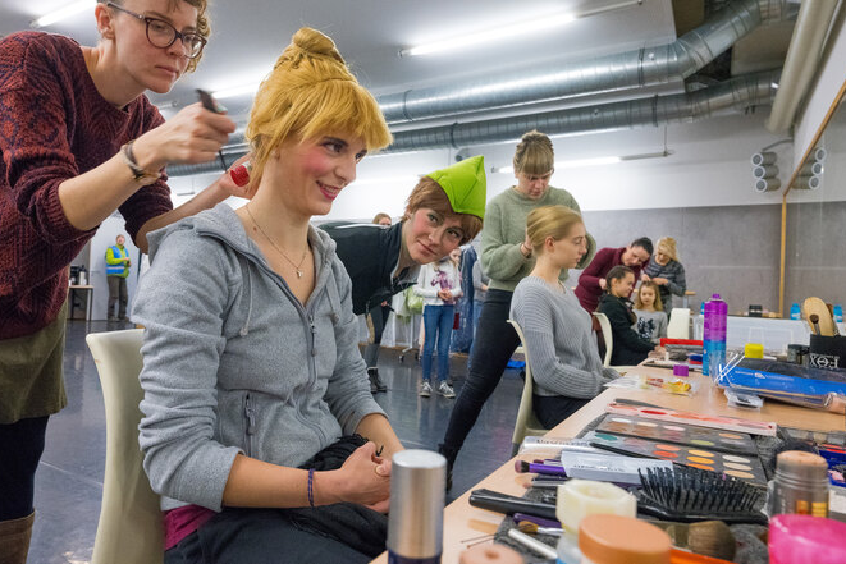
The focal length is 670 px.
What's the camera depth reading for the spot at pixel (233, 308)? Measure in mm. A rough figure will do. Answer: 751 millimeters
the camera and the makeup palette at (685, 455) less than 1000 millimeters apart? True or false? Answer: true
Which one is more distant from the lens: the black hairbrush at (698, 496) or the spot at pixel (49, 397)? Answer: the spot at pixel (49, 397)
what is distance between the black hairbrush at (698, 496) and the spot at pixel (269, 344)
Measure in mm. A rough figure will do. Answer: 458 millimeters
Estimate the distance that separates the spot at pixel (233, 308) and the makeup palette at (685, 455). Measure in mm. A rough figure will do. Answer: 524 millimeters
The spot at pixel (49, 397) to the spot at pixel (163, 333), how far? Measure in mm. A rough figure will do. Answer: 333 millimeters
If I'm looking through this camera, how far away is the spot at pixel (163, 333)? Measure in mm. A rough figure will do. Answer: 692 millimeters
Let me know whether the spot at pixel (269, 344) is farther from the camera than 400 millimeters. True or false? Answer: true
